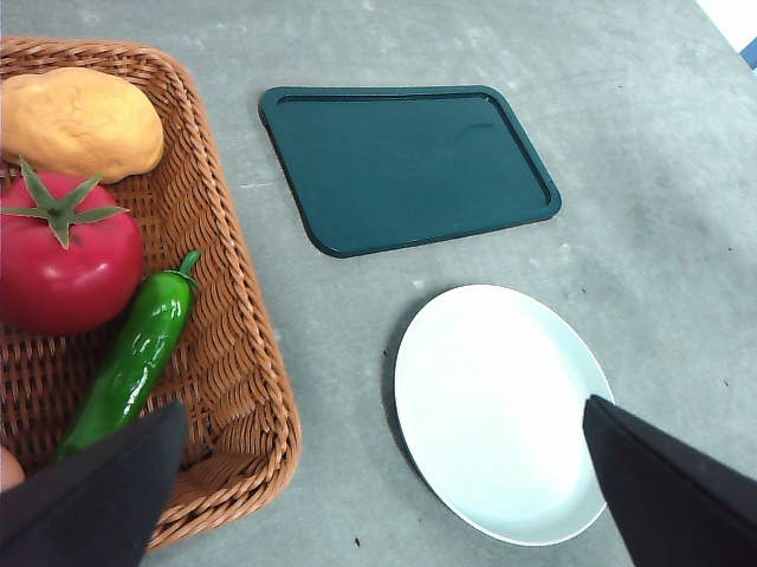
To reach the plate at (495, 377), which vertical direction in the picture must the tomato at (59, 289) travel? Down
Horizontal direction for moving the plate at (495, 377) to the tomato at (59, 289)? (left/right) Left
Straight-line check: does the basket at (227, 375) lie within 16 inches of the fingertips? Yes
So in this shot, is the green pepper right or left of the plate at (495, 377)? Left
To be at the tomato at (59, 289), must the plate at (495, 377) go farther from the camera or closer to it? Closer
